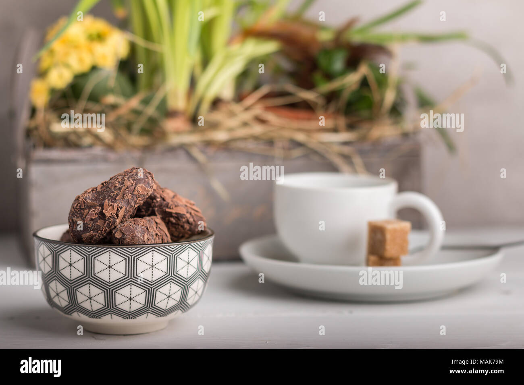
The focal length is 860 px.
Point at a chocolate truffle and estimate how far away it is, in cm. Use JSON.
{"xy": [108, 205], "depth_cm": 43.2}
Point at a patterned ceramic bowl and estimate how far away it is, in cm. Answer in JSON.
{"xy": [122, 280], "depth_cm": 42.9}
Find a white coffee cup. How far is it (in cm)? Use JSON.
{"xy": [342, 214], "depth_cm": 52.7}
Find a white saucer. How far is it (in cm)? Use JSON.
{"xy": [348, 278], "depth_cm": 49.4}
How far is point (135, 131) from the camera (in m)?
0.635
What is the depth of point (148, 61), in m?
0.689
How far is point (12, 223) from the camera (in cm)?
76.7
